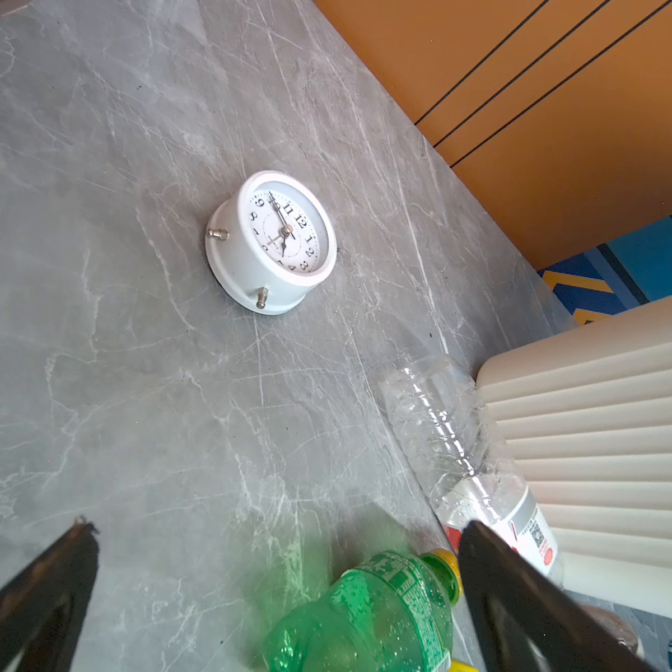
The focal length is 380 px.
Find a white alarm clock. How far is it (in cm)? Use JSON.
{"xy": [268, 243], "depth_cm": 24.9}
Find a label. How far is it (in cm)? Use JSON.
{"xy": [399, 570], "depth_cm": 22.3}
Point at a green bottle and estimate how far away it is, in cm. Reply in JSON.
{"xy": [377, 624], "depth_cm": 19.5}
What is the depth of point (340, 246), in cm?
34.2
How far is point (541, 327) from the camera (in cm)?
50.3
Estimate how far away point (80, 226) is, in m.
0.228
